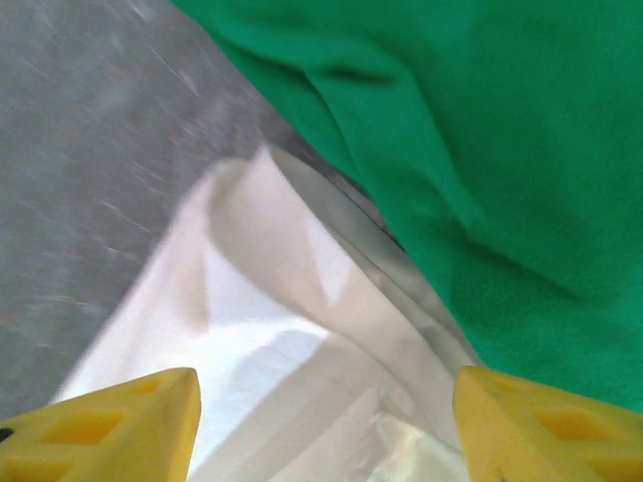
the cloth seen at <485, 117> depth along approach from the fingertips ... 29 millimetres
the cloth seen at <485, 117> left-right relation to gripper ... right
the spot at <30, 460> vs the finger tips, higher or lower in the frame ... lower
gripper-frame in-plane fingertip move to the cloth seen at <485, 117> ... 38 millimetres to the right, then 57 millimetres up
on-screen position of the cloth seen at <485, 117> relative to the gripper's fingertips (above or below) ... above
